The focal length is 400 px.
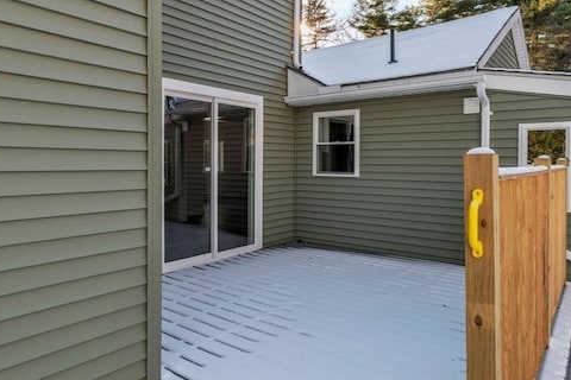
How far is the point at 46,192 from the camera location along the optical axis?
1.88 metres

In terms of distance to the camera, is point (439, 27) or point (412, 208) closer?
point (412, 208)

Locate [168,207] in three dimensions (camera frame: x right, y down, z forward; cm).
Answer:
(-135, 19, 474)

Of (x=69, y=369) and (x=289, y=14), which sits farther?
(x=289, y=14)

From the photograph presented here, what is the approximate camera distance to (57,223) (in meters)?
1.93

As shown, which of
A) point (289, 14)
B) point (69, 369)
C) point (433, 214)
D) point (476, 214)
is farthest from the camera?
point (289, 14)

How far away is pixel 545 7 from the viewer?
14472 millimetres

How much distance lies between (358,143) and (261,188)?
5.11 ft

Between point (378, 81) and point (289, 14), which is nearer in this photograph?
point (378, 81)

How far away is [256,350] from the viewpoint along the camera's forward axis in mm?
2717

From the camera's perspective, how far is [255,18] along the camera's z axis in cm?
559

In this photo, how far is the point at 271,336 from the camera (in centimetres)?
294

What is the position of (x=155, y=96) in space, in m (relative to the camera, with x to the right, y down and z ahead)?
(-0.73, -0.53, 2.26)

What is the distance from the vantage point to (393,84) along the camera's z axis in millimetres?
5057

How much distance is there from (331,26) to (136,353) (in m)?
16.8

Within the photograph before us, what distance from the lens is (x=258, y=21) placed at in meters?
5.66

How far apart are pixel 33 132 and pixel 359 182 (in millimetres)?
4533

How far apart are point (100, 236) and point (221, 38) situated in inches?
148

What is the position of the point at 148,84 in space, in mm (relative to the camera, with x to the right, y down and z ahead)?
(-753, -583, 2220)

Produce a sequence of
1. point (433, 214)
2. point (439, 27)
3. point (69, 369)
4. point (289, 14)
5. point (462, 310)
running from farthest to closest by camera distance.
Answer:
point (439, 27)
point (289, 14)
point (433, 214)
point (462, 310)
point (69, 369)

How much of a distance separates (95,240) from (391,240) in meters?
4.26

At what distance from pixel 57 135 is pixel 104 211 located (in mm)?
427

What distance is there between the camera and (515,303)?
1.67 metres
